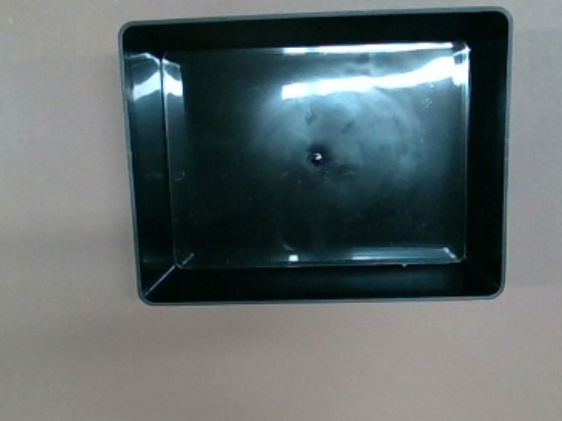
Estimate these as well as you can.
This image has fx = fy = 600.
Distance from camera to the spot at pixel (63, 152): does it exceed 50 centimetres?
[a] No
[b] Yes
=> b
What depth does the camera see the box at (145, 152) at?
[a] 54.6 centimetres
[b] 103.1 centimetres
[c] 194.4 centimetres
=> a
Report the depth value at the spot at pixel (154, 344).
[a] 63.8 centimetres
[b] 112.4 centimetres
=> a
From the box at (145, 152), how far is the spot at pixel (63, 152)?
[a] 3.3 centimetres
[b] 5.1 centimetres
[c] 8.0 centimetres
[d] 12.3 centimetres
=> d
